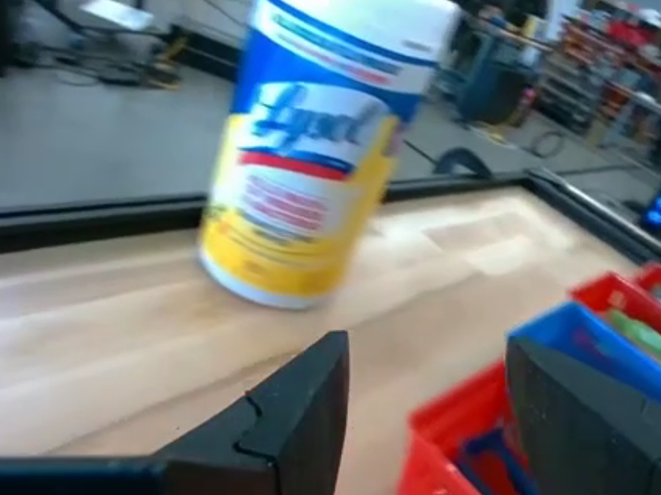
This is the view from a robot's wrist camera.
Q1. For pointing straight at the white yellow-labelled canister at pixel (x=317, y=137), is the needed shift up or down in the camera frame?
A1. Direction: up.

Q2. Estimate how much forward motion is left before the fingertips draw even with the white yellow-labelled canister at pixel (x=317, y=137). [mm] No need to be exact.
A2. 209mm ahead.

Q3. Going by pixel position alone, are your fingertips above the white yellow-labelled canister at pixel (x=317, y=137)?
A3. No.

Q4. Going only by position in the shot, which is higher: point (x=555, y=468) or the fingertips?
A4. In the shot, the fingertips appear higher than point (x=555, y=468).

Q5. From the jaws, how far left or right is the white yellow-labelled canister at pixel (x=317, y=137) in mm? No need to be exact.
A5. My estimate is 50mm to the left.

